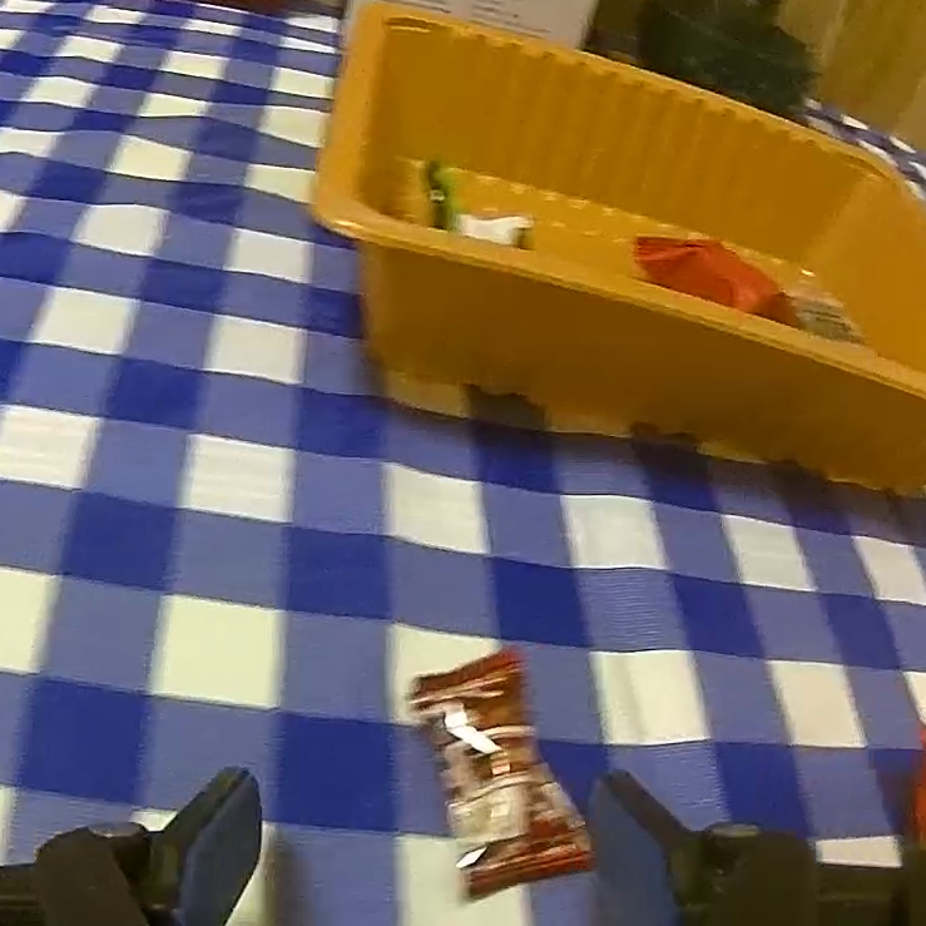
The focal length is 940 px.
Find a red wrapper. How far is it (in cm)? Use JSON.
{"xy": [506, 805], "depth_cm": 19.1}
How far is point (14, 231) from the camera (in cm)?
28.6
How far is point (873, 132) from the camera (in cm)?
65.6
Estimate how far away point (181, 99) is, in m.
0.376
